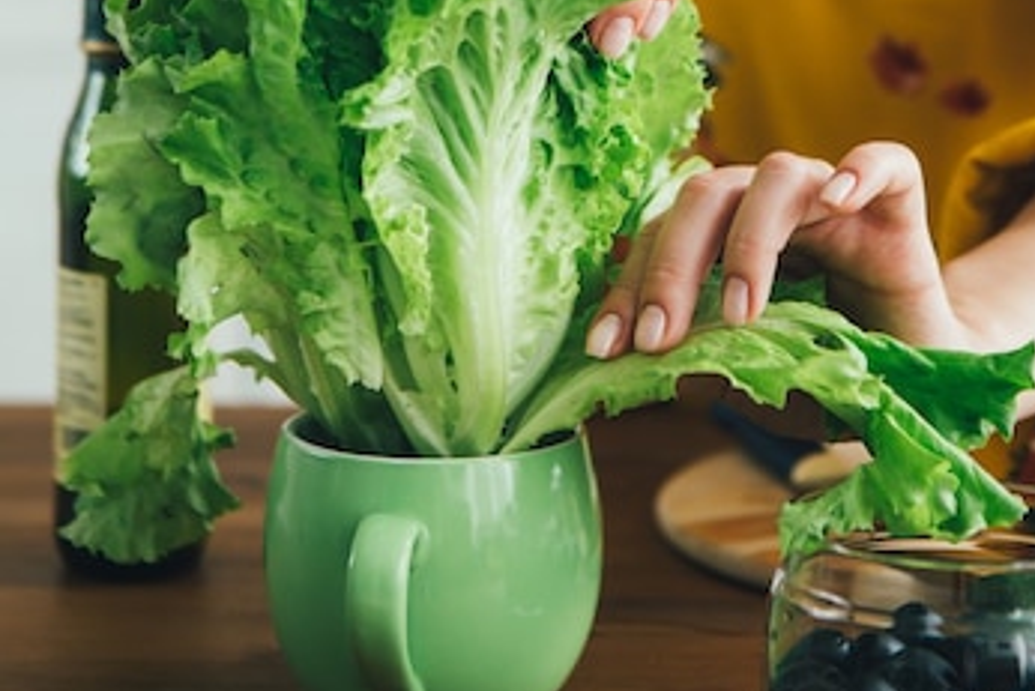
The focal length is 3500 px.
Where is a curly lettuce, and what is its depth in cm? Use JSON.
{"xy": [435, 195], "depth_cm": 94.3}
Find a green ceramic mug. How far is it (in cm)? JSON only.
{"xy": [432, 578], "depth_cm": 95.1}
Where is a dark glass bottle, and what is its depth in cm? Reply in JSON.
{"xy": [97, 297], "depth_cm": 113.9}
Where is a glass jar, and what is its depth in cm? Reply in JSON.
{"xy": [967, 677], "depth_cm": 88.9}
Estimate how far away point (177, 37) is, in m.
0.950
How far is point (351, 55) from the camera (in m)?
0.933
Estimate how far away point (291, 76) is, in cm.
91.8
